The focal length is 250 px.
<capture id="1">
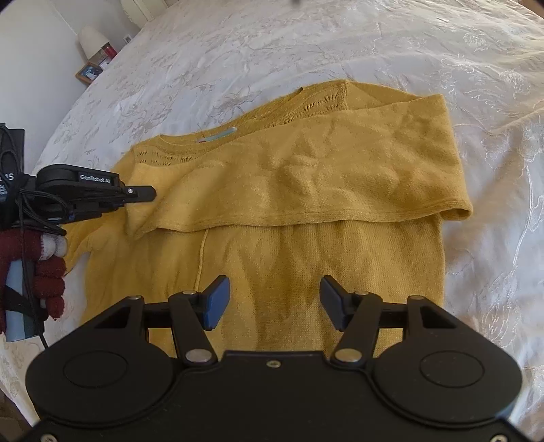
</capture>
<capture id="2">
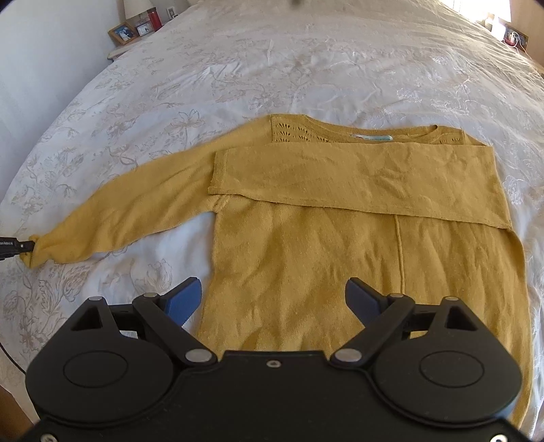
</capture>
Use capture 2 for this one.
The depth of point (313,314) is 0.216 m.
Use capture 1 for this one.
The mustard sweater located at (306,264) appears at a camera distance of 0.174 m.
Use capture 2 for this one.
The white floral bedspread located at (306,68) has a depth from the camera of 0.442 m.
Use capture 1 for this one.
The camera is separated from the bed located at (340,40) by 0.304 m.
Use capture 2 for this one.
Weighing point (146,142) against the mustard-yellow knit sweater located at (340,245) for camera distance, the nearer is the mustard-yellow knit sweater located at (340,245).
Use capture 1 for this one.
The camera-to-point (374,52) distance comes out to 0.263 m.
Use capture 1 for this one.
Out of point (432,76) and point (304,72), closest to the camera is point (432,76).
